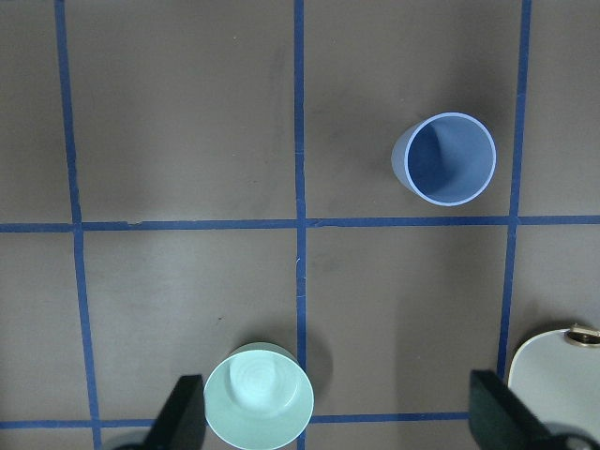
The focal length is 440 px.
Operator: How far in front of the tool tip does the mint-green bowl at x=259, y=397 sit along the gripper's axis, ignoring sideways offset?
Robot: 33.5 centimetres
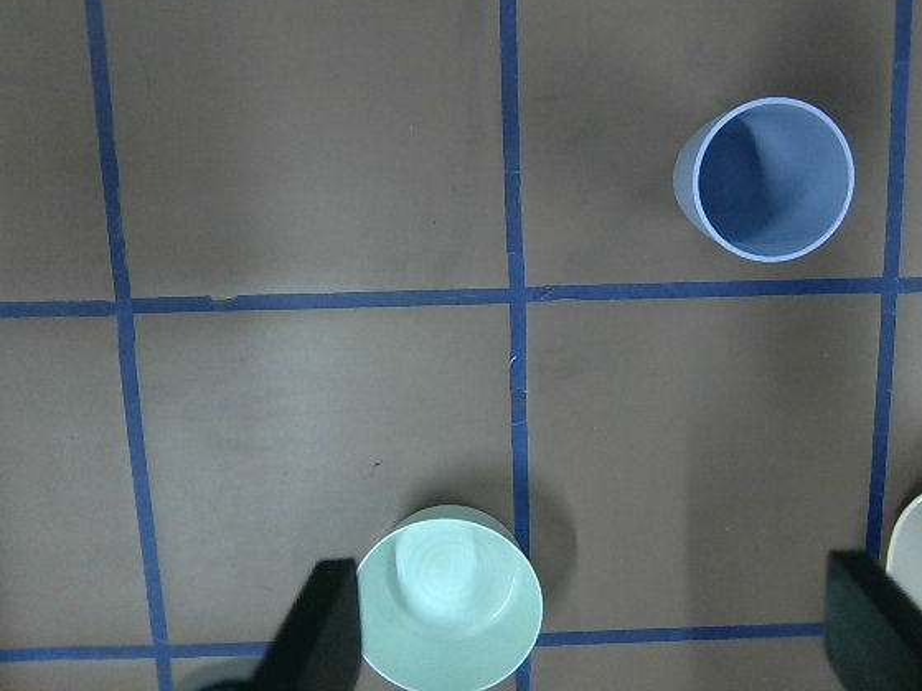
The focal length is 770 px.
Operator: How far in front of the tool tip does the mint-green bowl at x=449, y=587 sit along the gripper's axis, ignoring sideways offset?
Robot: 33.5 centimetres
